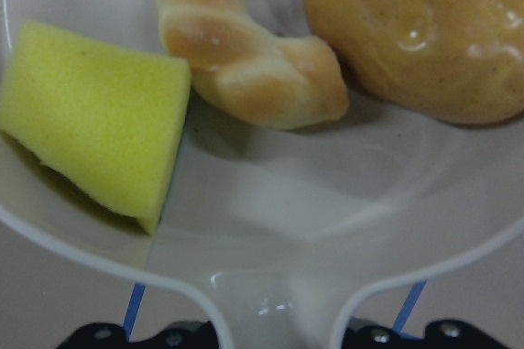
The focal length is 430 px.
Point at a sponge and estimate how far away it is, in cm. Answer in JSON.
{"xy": [97, 107], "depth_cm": 14.3}
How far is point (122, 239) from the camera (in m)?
0.144
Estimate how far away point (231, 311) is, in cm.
12.0
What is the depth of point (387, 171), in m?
0.179
